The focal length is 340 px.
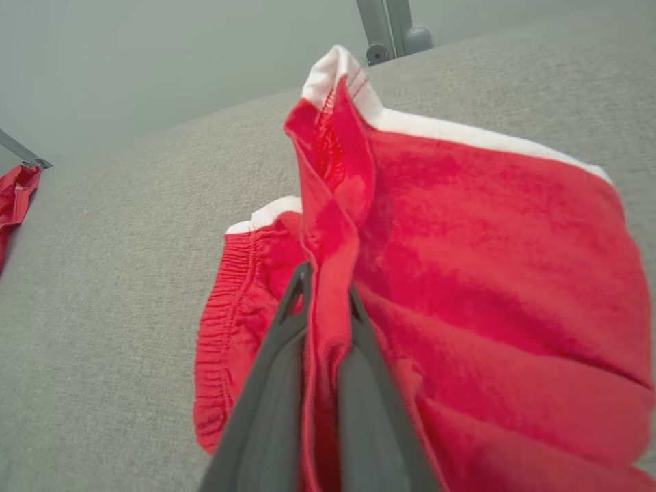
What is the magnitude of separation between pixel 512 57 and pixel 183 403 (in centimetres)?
32.2

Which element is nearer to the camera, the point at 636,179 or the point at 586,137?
the point at 636,179

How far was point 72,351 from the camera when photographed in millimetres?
238

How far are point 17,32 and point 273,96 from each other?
25.03 inches

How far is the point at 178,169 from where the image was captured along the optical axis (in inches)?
12.42

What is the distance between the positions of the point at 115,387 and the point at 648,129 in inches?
13.71

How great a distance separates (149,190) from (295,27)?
0.402 meters

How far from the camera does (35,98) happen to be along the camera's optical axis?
70.8cm

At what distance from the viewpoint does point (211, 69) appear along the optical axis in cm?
62.0

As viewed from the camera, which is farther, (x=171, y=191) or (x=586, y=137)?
(x=171, y=191)

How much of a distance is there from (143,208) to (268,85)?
443mm

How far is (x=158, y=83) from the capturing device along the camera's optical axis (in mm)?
656

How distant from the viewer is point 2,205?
40.9 centimetres

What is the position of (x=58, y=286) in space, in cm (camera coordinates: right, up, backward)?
(-24.5, -3.7, -28.5)

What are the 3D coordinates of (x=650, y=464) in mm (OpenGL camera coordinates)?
(114, -77, -118)

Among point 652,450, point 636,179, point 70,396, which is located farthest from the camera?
point 70,396

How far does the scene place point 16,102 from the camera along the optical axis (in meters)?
0.720

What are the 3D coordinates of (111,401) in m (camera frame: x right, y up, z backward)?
(-0.139, -0.100, -0.204)

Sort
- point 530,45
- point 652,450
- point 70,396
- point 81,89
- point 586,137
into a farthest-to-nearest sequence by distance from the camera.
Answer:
point 81,89, point 530,45, point 70,396, point 586,137, point 652,450

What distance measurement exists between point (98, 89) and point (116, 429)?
75.5 cm

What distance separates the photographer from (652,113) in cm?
18.7

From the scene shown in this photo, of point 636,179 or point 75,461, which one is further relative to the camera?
point 75,461

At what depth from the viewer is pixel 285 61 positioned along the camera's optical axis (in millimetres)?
594
